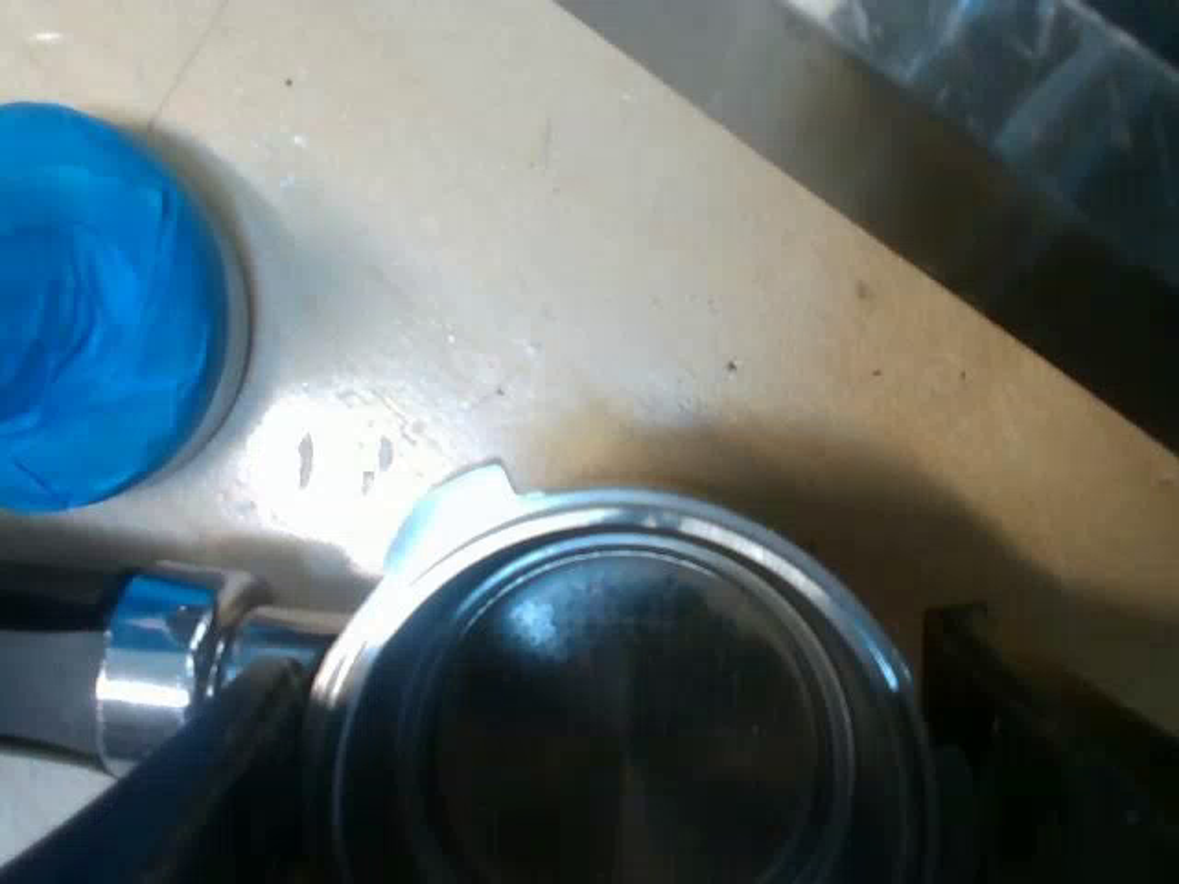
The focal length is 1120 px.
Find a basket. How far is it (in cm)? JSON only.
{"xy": [627, 719], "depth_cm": 13.1}
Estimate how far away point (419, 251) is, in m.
0.144
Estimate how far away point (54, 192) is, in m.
0.129
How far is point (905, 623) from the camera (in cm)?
13.9
